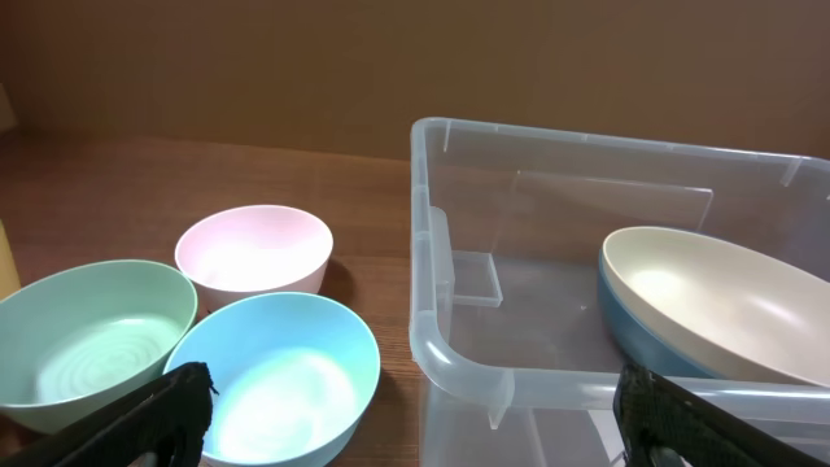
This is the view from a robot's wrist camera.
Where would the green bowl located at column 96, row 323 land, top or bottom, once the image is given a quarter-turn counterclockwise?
bottom
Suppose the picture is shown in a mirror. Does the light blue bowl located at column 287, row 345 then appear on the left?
no
